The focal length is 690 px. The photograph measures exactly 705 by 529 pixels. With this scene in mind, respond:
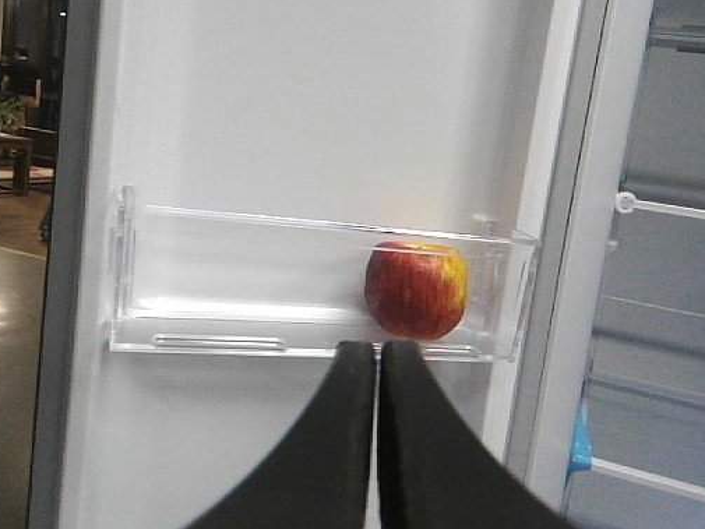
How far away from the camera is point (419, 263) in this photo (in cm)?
48.5

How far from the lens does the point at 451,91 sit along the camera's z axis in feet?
1.68

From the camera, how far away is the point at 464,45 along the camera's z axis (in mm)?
507

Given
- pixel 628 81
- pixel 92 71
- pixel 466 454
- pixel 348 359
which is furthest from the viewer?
pixel 628 81

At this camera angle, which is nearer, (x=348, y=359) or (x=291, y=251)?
(x=348, y=359)

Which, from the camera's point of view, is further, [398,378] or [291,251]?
[291,251]

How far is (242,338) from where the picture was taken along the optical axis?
19.12 inches

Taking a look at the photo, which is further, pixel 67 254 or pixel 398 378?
pixel 67 254

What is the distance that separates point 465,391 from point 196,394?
21.4 centimetres

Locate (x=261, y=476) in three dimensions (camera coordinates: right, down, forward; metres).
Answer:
(-0.010, 0.023, 0.079)

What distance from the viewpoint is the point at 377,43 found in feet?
1.62

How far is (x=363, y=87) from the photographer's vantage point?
0.50 m

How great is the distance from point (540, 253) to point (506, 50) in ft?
0.51

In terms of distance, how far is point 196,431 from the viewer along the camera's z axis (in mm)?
533

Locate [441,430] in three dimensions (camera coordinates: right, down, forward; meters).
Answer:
(0.011, 0.021, 0.089)

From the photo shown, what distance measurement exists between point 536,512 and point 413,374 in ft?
0.11

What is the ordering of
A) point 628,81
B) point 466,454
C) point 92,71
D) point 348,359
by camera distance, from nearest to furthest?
point 466,454 → point 348,359 → point 92,71 → point 628,81

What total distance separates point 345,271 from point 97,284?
17.1 centimetres

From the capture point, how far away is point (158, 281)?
18.97 inches

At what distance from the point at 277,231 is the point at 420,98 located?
0.15m

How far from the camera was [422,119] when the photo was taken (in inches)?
20.16

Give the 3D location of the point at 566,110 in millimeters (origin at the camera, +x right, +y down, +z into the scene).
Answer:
(157, -113, 499)

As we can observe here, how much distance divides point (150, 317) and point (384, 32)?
0.26 metres
